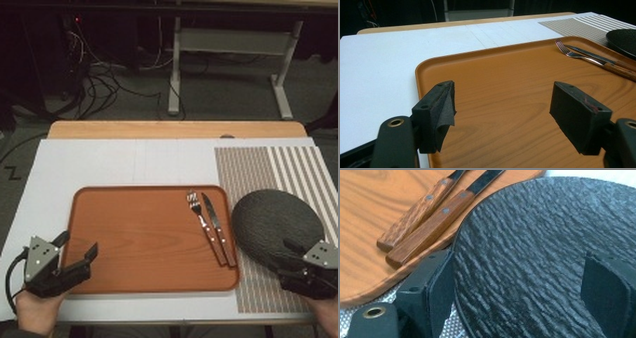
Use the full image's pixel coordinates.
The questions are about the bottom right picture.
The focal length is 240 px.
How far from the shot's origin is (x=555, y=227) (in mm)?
186

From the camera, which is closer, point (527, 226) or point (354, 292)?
point (354, 292)

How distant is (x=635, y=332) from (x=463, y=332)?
0.297 feet

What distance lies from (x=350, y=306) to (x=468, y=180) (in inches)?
6.43

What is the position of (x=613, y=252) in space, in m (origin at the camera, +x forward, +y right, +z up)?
(0.172, 0.095, 0.002)

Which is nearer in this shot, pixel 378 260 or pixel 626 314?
pixel 626 314

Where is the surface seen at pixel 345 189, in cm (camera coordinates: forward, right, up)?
(22.6, -13.3, 6.0)

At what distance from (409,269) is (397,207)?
0.082m

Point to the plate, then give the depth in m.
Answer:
[595,239], 0.179 m

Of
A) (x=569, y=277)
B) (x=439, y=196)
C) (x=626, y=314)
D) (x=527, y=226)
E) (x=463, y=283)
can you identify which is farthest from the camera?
(x=439, y=196)

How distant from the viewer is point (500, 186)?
239 millimetres

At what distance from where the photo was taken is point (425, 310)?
0.238ft

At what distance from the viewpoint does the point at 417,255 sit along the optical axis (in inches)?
6.42

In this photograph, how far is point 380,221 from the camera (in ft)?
0.645

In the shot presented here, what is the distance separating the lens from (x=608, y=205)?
0.665 ft

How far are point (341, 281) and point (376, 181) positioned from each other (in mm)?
123

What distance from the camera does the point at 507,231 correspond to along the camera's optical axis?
0.573ft

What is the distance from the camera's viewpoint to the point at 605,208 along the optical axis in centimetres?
20.2
